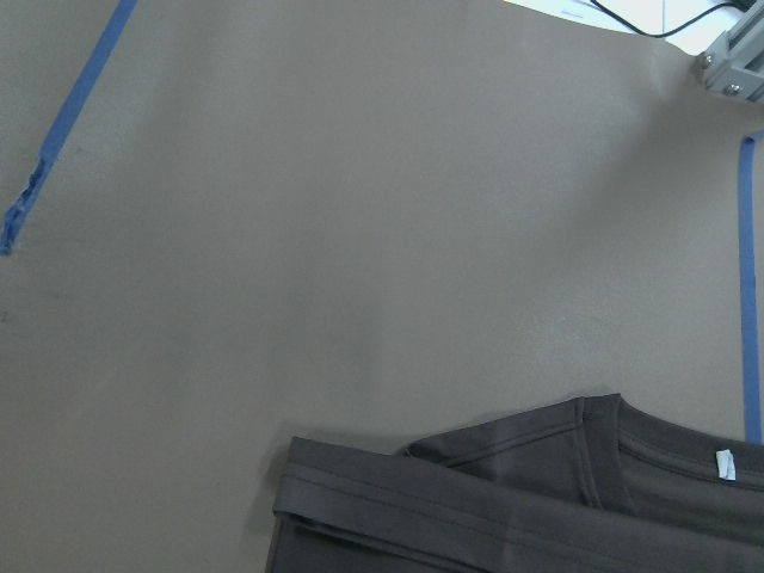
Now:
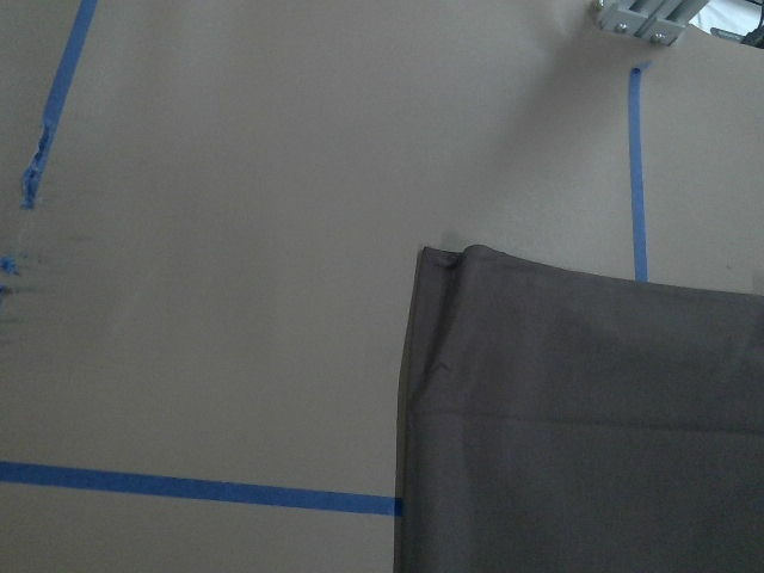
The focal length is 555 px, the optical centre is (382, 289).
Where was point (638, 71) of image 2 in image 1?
[751, 141]
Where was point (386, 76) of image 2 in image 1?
[445, 129]
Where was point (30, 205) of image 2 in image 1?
[6, 251]
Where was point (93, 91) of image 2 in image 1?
[103, 123]
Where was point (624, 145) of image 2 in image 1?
[733, 229]
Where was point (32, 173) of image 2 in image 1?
[16, 213]
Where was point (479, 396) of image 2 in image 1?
[530, 547]
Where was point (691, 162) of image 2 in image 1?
out of view
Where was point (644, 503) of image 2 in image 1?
out of view
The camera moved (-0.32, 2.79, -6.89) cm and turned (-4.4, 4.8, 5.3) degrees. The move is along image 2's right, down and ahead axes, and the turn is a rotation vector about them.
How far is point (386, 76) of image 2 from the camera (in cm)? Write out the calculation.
Match in image 1: (445, 129)
Lens distortion: small
Without the rotation = (445, 129) rotated by (4.4, -4.8, -5.3) degrees = (382, 80)
Shift in x = 382 - 386 = -4 px, too small to triangulate
Depth by eye ≈ 39.7 cm
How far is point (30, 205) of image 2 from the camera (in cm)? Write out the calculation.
Match in image 1: (6, 251)
Lens distortion: small
Without the rotation = (6, 251) rotated by (4.4, -4.8, -5.3) degrees = (-73, 244)
Shift in x = -73 - 30 = -103 px
Pixels from centre = -73 - 382 = -455 px
Depth = (focal length × move right - pixels from centre × move ahead) / shift = (555 × (-0.32) - (-455) × (-6.89)) / (-103) = (-177.6 - 3134.95) / (-103) = -3312.55 / (-103) = 32.2 cm
